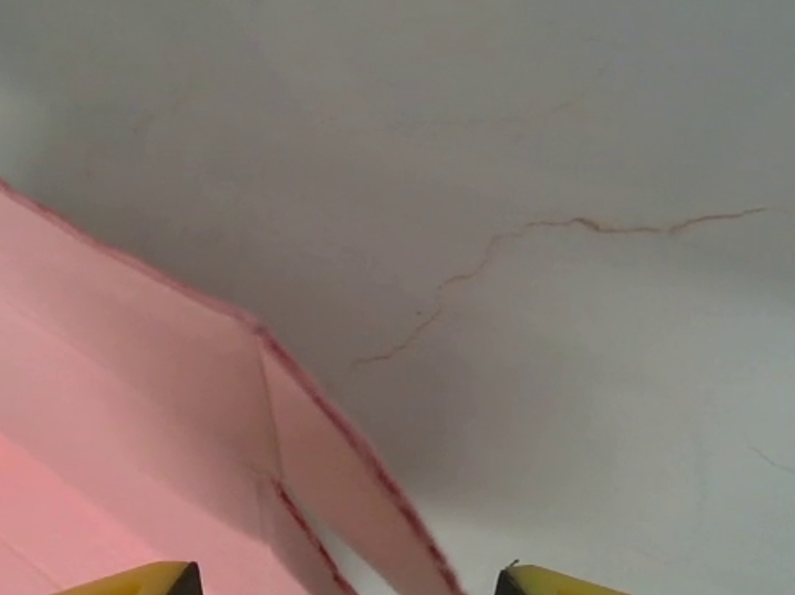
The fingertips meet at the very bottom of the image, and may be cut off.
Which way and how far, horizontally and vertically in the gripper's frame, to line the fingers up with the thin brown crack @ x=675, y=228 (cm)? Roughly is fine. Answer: Right 9 cm, up 2 cm.
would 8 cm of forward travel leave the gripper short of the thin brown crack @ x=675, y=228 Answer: Yes.
